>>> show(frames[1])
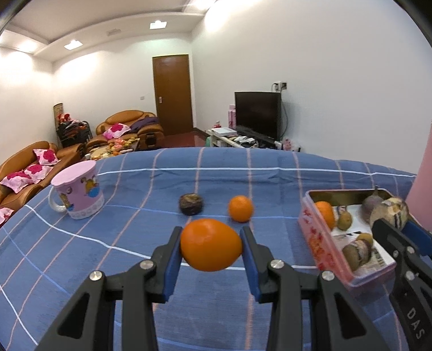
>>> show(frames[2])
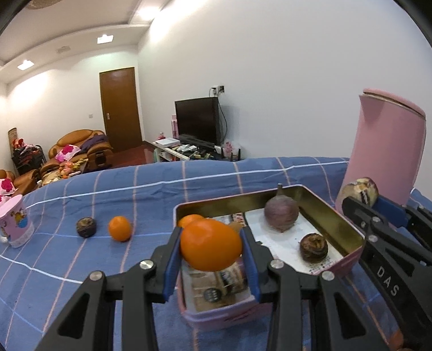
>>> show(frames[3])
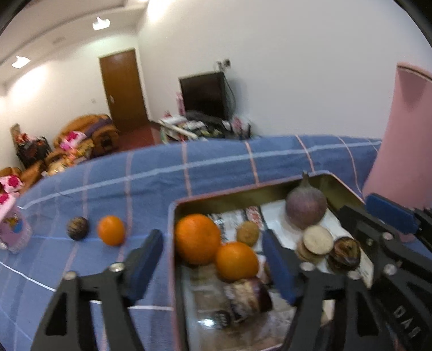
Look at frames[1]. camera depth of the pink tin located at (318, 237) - 16.6 cm.
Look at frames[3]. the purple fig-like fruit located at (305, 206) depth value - 15.8 cm.
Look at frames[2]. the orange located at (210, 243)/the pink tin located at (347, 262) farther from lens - The pink tin.
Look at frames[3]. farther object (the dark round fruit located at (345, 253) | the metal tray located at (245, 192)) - The metal tray.
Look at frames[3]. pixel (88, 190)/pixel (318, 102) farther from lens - Pixel (318, 102).
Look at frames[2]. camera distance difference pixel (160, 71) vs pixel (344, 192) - 234.3 cm.
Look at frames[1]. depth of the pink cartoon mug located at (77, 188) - 22.8 cm.
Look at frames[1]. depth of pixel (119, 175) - 33.9 cm.
